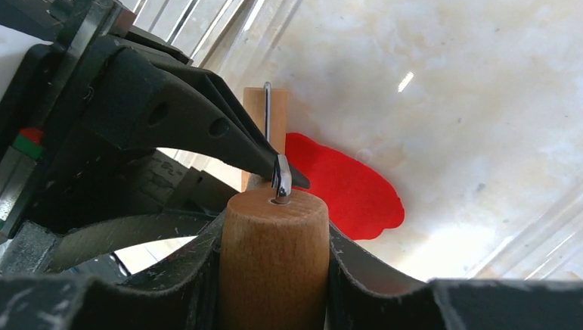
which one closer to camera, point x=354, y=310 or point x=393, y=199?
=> point x=354, y=310
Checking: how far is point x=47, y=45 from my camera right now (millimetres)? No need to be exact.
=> 77
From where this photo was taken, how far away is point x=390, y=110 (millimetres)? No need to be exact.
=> 221
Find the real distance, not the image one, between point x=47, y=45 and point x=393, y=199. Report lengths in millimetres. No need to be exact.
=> 204
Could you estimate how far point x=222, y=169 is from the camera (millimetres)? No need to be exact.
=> 277
